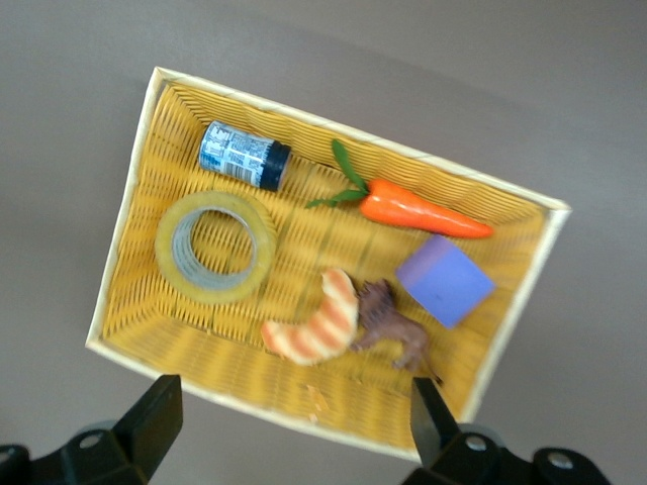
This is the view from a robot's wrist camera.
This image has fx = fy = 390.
**Question:** In Hebrew reading order, which of the tape or the purple block at <443, 280> would be read first?
**Answer:** the purple block

**Question:** Loading items starting from the right side of the image, is the tape loaded before or after the purple block at <443, 280>?
**Answer:** after

